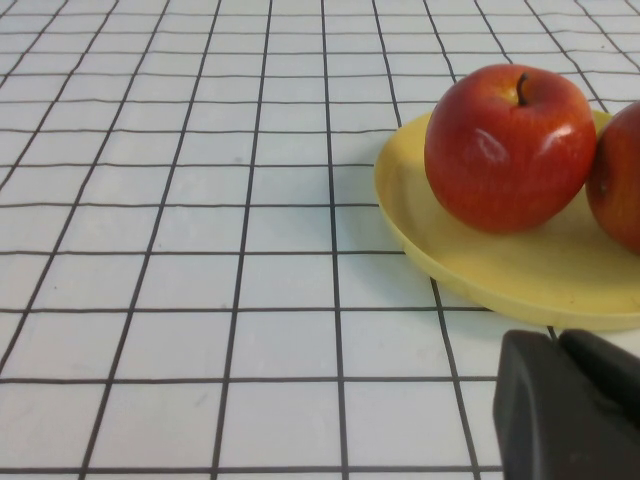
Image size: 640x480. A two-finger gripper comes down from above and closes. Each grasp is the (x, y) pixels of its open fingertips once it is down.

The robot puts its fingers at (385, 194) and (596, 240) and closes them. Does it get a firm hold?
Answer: No

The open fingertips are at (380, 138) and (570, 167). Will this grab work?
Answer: No

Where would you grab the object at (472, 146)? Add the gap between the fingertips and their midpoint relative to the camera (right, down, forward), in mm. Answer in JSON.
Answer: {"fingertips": [[412, 135], [604, 168]], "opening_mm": 90, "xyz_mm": [91, -47, 294]}

